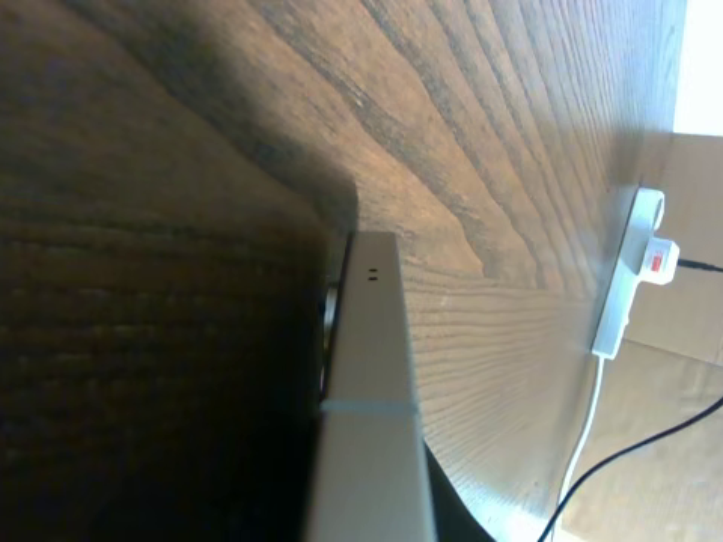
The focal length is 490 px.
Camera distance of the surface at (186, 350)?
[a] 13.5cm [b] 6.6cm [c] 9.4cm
b
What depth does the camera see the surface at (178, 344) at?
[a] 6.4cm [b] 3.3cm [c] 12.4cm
a
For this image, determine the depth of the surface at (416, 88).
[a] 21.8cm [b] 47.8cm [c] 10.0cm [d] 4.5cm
c
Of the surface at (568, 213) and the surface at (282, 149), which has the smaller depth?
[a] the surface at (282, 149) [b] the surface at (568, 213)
a
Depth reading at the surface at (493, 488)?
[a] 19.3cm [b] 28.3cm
b
